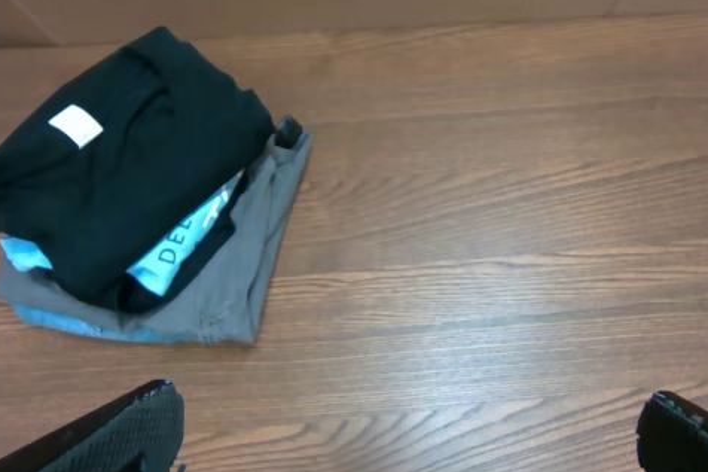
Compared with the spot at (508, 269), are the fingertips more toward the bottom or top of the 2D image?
bottom

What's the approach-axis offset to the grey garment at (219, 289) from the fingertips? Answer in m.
roughly 0.325 meters

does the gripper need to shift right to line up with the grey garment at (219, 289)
nope

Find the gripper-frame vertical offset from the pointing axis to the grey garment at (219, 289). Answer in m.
down: 0.179 meters

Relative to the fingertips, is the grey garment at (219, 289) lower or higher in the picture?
higher

